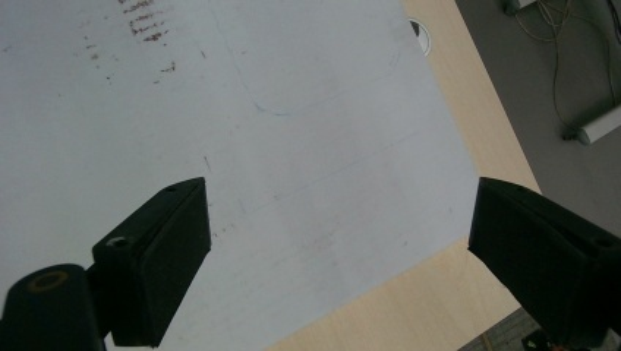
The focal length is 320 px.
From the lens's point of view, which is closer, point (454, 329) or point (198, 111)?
point (198, 111)

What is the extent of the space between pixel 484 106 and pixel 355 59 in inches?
7.01

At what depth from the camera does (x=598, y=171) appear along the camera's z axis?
122.6 cm

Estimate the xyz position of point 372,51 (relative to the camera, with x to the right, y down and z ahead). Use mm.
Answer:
(68, -134, 344)

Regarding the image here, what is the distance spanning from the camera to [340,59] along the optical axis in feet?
1.10

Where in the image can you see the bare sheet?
(293, 110)

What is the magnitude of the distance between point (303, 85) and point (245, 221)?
0.15m

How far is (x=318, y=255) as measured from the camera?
31.3 cm

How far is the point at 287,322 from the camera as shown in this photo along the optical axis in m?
0.30

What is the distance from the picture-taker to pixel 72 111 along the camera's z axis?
0.920 ft

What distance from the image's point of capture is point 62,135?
10.91 inches

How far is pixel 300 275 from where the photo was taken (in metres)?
0.31

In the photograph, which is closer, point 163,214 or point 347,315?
point 163,214

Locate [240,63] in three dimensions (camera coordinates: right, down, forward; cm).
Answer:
(-6.8, -11.1, 31.4)

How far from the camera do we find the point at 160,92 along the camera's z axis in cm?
29.7

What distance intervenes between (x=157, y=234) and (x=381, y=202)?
0.924ft

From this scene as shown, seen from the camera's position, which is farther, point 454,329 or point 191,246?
point 454,329

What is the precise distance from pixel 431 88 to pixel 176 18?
0.28m
